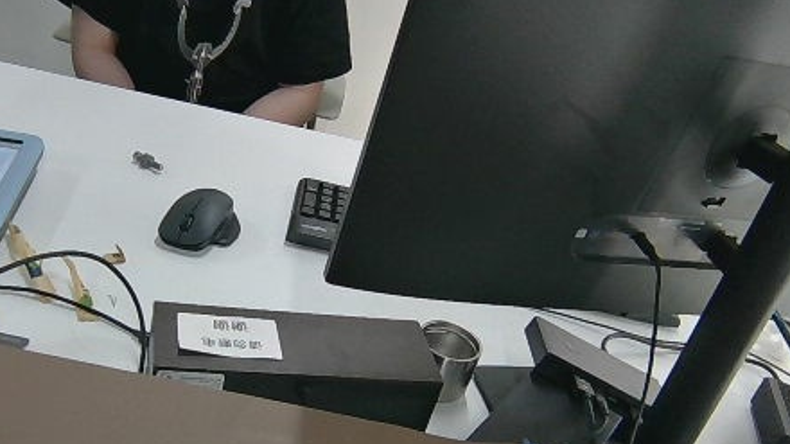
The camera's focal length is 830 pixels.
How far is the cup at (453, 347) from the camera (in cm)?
74.0
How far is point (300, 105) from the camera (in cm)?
156.5
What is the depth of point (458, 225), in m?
0.584
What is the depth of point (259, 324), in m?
0.668
